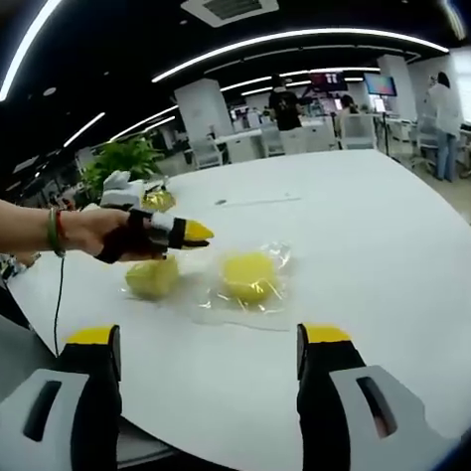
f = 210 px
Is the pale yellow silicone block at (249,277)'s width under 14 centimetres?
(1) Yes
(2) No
1
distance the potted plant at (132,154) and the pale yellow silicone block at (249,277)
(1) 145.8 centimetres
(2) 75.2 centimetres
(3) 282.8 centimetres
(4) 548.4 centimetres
2
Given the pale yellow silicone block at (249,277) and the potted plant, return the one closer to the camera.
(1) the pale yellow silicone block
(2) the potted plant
1
